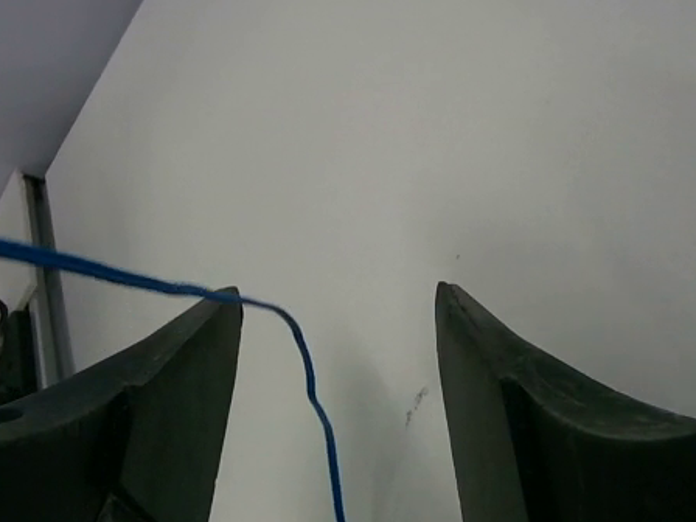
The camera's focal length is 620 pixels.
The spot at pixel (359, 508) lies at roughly 0.193 metres from the camera.
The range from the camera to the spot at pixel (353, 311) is 0.217 metres.
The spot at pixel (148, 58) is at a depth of 0.440 metres.
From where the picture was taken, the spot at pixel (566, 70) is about 0.178 metres away.
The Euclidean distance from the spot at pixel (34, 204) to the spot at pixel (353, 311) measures 0.443 metres.
